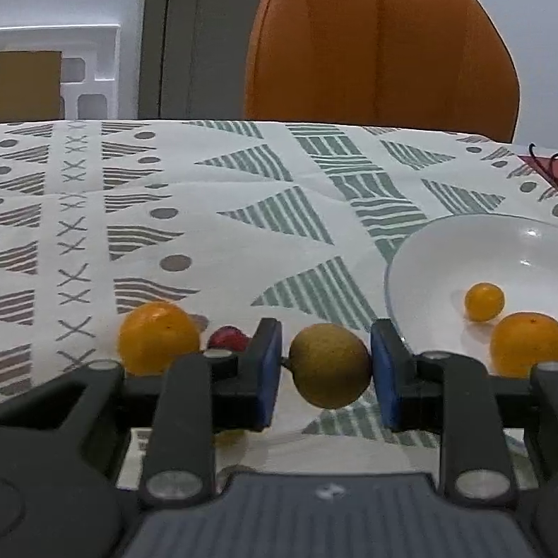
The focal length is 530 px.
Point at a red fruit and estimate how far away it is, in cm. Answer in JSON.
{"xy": [230, 333], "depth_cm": 24.7}
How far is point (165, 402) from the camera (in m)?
0.08
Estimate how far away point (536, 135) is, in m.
1.23
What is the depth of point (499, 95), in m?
0.84
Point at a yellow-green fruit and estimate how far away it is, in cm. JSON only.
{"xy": [328, 361], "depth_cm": 13.4}
